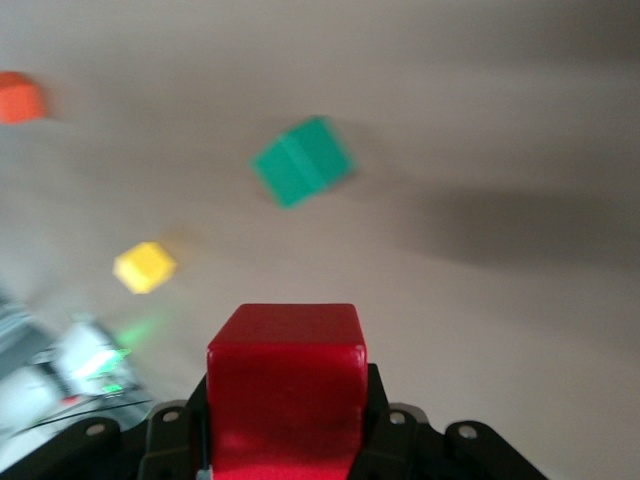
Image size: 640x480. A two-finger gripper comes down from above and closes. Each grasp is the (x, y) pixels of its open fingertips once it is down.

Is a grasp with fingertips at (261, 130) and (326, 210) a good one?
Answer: Yes

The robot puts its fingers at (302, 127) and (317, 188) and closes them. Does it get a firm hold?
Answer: No

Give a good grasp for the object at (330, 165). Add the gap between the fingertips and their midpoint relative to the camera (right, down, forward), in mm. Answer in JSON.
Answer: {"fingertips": [[287, 125], [325, 194]], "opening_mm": 62, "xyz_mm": [-13, -65, 310]}

